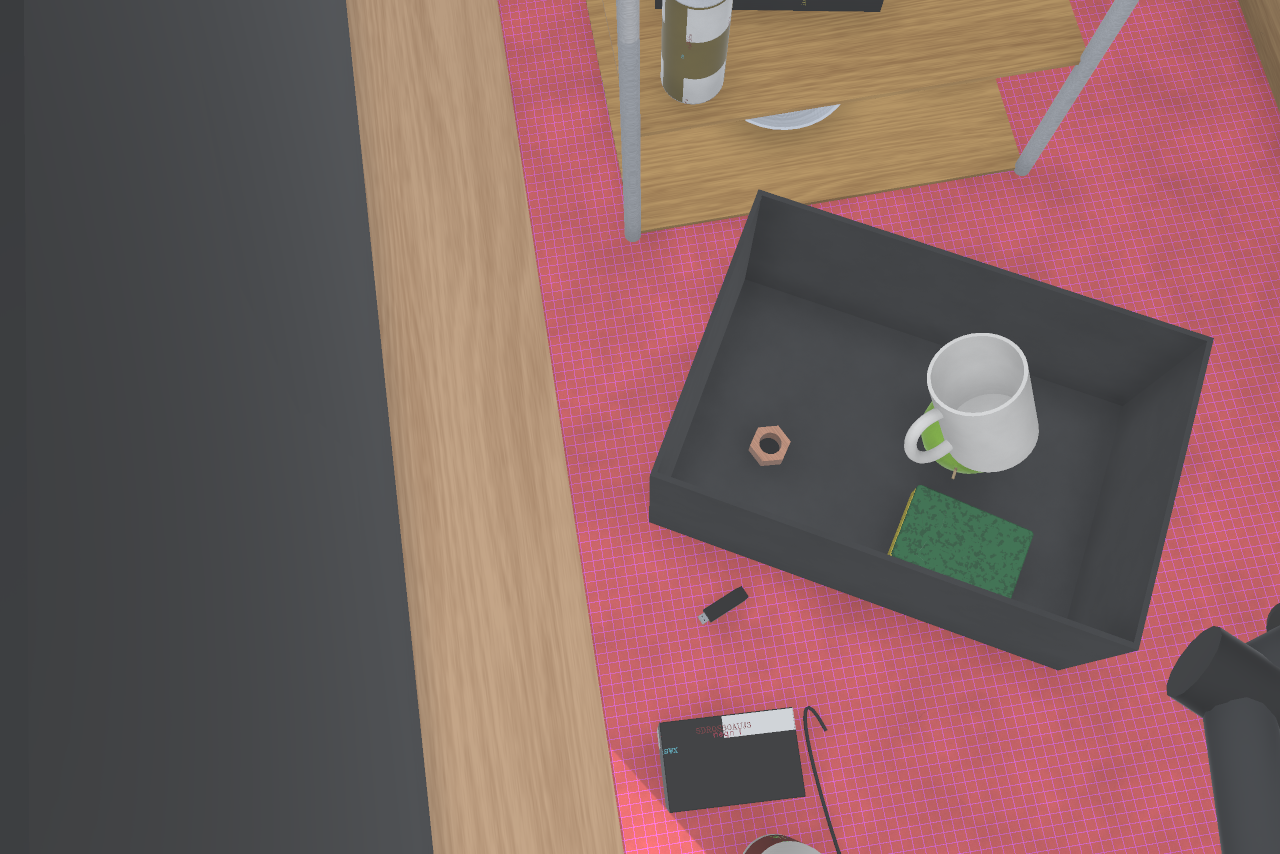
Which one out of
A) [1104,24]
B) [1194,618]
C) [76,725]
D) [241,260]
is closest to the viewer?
[76,725]

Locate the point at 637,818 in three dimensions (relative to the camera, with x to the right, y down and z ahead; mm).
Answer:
(-2, 330, 963)

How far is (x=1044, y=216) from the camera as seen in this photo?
1124mm

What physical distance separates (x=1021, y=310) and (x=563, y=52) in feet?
1.767

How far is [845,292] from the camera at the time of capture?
1.052m

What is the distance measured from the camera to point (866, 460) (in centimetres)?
105.0

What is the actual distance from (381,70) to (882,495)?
1276 mm

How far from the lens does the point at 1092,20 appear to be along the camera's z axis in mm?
1189

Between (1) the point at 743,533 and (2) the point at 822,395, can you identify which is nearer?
(1) the point at 743,533

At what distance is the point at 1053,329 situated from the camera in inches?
38.42

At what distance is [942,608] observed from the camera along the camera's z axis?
936mm

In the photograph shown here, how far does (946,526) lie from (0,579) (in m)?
0.728

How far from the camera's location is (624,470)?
1.051m

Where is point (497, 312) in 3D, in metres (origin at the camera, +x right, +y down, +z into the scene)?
(-0.223, -0.179, 1.788)

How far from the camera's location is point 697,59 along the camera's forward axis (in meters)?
0.889

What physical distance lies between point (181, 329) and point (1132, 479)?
783 millimetres

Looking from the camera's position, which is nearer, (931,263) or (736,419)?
(931,263)

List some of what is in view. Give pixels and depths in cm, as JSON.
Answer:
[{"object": "nut", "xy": [774, 435], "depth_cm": 104.5}]
